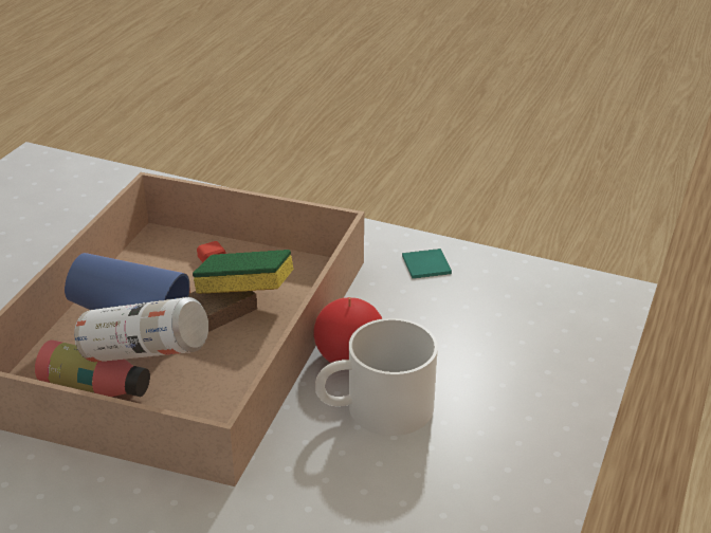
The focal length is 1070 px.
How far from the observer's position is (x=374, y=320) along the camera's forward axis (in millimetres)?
1106

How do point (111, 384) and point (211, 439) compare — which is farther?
point (111, 384)

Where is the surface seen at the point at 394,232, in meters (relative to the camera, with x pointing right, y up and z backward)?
(0.051, 0.045, -1.397)

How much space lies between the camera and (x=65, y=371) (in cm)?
110.9

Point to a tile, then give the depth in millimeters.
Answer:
(426,263), 1327 millimeters

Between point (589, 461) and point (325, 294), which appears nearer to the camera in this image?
point (589, 461)

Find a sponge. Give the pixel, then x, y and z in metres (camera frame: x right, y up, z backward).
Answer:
[243, 272], at (-0.124, -0.006, -1.196)

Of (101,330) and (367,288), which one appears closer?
(101,330)

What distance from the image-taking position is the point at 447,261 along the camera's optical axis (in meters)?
1.33

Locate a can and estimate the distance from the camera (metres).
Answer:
[142,330], 1.032 metres

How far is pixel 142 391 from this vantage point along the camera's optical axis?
3.652 feet

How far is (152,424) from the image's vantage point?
1.01 metres

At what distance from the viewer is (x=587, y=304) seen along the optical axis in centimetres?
126.7

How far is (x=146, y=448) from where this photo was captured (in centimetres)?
103.6

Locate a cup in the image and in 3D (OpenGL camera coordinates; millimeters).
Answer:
(121, 282), at (-246, -17, -1131)

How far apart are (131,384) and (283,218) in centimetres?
32.7

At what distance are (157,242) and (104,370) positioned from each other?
0.30 m

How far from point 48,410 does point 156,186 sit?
403 millimetres

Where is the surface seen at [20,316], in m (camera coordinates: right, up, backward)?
(-0.359, -0.054, -1.159)

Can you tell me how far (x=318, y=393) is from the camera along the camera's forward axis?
3.532 ft

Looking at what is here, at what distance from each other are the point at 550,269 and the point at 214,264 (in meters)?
0.42
